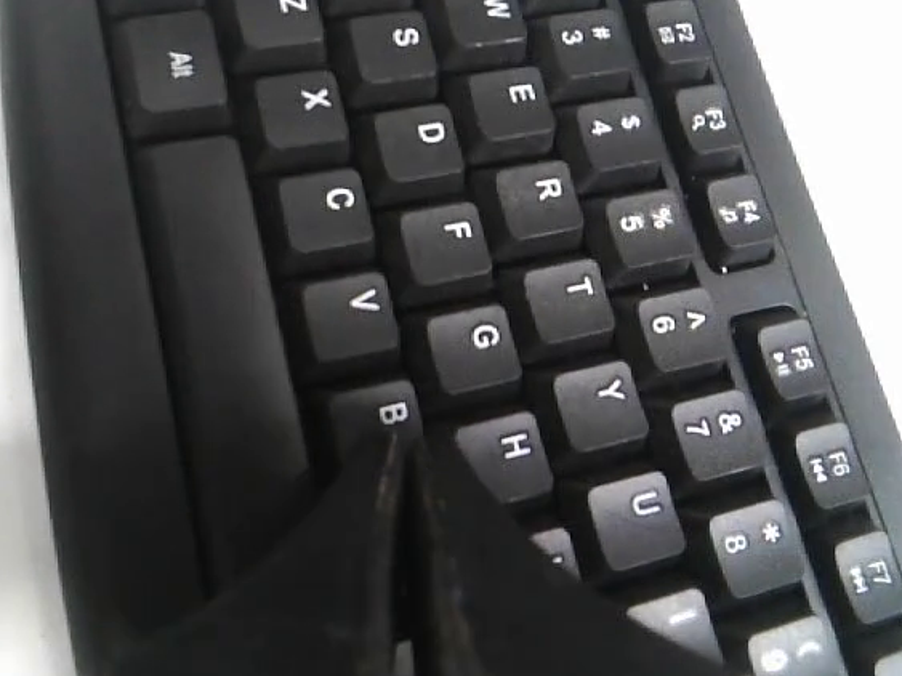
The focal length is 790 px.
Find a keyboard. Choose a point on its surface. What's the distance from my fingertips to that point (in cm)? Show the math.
Where the fingertips would meet: pixel (406, 528), depth ≈ 12.0 cm
Keyboard: pixel (473, 207), depth ≈ 13.9 cm
Forward = object depth − fingertip depth = 13.9 − 12.0 = 1.9 cm
Right of the fingertips ≈ 1.2 cm
Down from the fingertips ≈ -5.1 cm
Distance = √(forward² + right² + down²) = √(1.9² + 1.2² + (-5.1)²) = 5.6 cm
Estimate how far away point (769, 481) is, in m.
0.14
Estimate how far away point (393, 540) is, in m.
0.09
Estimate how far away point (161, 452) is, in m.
0.12
